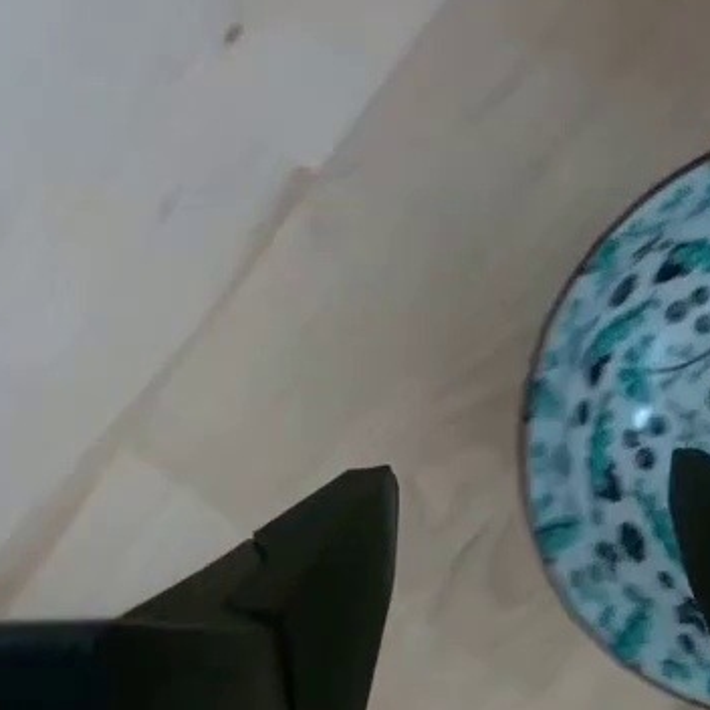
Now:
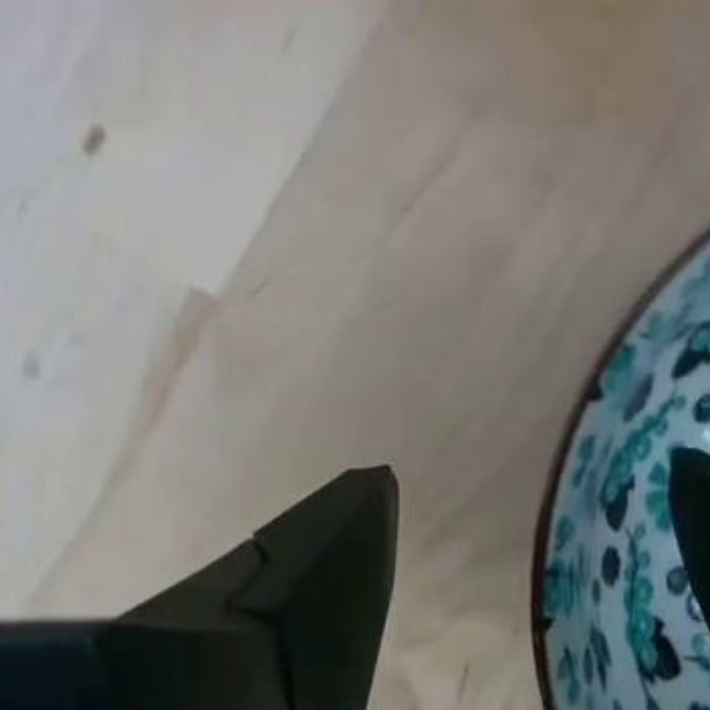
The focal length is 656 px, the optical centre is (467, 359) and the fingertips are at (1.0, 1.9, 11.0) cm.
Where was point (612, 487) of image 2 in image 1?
[594, 354]
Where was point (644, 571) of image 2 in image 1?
[607, 425]
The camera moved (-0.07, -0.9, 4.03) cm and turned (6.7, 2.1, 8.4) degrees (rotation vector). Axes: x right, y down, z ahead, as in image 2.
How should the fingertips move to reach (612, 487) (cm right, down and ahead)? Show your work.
Same point in image 1: (594, 354)
Lens distortion: small
With the camera's turn undone = (594, 354) rotated by (-6.7, -2.1, -8.4) degrees = (573, 414)
Parallax in y = 414 - 487 = -73 px
Pixels from centre = 414 - 359 = 55 px
Depth = (focal length * move down - pixels from centre * move ahead) / parallax = (656 * (-0.9) - 55 * 4.03) / (-73) = (-590.4 - 221.65) / (-73) = -812.05 / (-73) = 11.1 cm
Right of the camera = (x - centre x) * depth / focal length = (612 - 467) * 11.1 / 656 = 2.5 cm
Down from the camera = (y - centre y) * depth / focal length = (487 - 359) * 11.1 / 656 = 2.2 cm
Offset = (right, down, depth) - fingertips = (2.5, 2.2, 11.1) - (1.0, 1.9, 11.0) = (1.5, 0.3, 0.1) cm
Would closing now pinch that exact spot? yes
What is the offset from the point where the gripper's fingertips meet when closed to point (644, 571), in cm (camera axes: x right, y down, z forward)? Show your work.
Same point in image 1: (607, 425)
Lens distortion: small
With the camera's turn undone = (607, 425) rotated by (-6.7, -2.1, -8.4) degrees = (598, 483)
Parallax in y = 483 - 571 = -88 px
Pixels from centre = 483 - 359 = 124 px
Depth = (focal length * move down - pixels from centre * move ahead) / parallax = (656 * (-0.9) - 124 * 4.03) / (-88) = (-590.4 - 499.72) / (-88) = -1090.12 / (-88) = 12.4 cm
Right of the camera = (x - centre x) * depth / focal length = (644 - 467) * 12.4 / 656 = 3.3 cm
Down from the camera = (y - centre y) * depth / focal length = (571 - 359) * 12.4 / 656 = 4.0 cm
Offset = (right, down, depth) - fingertips = (3.3, 4.0, 12.4) - (1.0, 1.9, 11.0) = (2.3, 2.1, 1.4) cm
Would closing now pinch that exact spot? no
